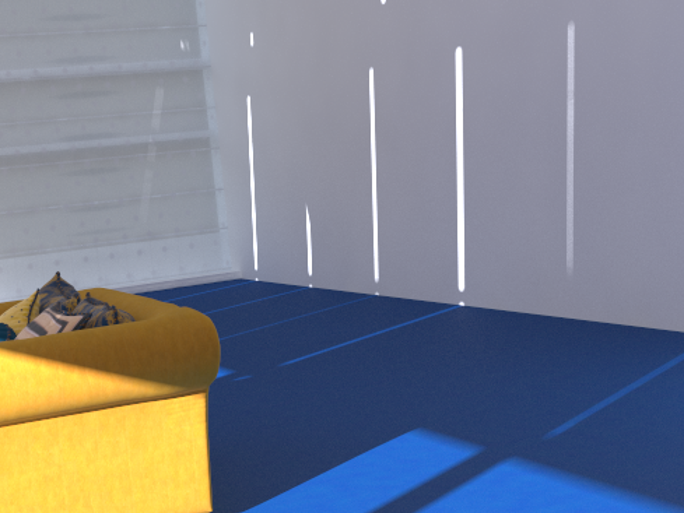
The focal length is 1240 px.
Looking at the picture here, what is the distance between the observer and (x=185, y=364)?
4.50 meters

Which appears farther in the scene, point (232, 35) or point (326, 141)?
point (232, 35)

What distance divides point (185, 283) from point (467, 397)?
27.5 ft

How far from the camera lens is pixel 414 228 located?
36.6 ft

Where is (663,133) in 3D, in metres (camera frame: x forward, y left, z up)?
(8.11, -2.08, 0.80)

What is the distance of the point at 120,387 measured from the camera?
174 inches

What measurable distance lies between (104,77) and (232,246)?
257 cm

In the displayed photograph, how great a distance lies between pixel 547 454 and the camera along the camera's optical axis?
17.7 ft

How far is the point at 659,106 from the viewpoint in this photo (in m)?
8.12

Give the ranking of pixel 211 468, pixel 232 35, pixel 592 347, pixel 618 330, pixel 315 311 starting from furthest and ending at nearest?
pixel 232 35
pixel 315 311
pixel 618 330
pixel 592 347
pixel 211 468

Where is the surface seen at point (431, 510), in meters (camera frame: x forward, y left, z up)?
(4.72, -0.34, -0.96)

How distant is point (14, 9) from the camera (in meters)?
14.0

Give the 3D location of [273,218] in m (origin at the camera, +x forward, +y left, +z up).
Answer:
(13.97, 0.78, 0.43)

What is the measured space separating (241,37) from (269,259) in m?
2.57

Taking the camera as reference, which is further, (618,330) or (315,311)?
(315,311)

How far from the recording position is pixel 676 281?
8191 millimetres

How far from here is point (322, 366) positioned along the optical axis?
8162 mm

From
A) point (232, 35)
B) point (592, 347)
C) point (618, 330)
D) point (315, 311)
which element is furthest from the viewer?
point (232, 35)

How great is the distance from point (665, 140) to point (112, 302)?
422 centimetres

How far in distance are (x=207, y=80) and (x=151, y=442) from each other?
10.9 meters

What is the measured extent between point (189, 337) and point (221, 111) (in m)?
10.7

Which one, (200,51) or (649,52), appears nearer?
(649,52)

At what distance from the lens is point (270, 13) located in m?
13.3
